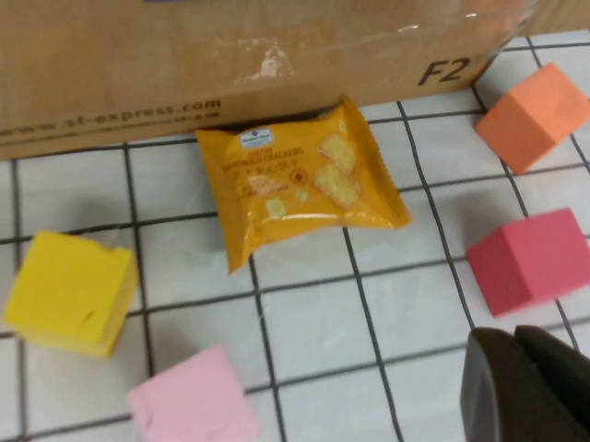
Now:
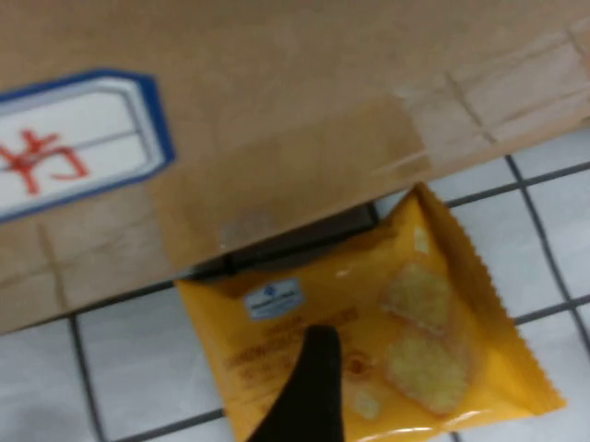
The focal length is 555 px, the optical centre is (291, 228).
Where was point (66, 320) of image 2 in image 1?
[122, 150]
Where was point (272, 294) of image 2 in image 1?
[256, 135]
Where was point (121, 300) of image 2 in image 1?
[156, 144]
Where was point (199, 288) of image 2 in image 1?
[211, 131]
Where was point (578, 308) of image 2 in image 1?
[429, 189]
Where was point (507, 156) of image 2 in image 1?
[398, 101]
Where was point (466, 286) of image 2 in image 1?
[365, 152]
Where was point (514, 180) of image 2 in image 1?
[400, 116]
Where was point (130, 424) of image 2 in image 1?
[155, 212]
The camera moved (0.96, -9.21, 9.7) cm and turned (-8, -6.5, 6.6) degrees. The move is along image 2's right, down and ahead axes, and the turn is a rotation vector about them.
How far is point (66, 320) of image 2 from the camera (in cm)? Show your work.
In image 1: (122, 150)
Lens distortion: small
Corrected for the turn = (122, 150) rotated by (8, 6.5, -6.6) degrees = (173, 89)
Shift in y = 89 − 320 = -231 px
Pixels from centre = 89 − 228 = -139 px
Depth = (focal length × move down − pixels from centre × move ahead) ÷ shift = (555 × (-9.21) − (-139) × 9.7) ÷ (-231) = (-5111.55 − (-1348.3)) ÷ (-231) = -3763.25 ÷ (-231) = 16.3 cm
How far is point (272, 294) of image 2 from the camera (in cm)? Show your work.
In image 1: (256, 135)
Lens distortion: small
Corrected for the turn = (256, 135) rotated by (8, 6.5, -6.6) degrees = (304, 54)
Shift in y = 54 − 294 = -240 px
Pixels from centre = 54 − 228 = -174 px
Depth = (focal length × move down − pixels from centre × move ahead) ÷ shift = (555 × (-9.21) − (-174) × 9.7) ÷ (-240) = (-5111.55 − (-1687.8)) ÷ (-240) = -3423.75 ÷ (-240) = 14.3 cm
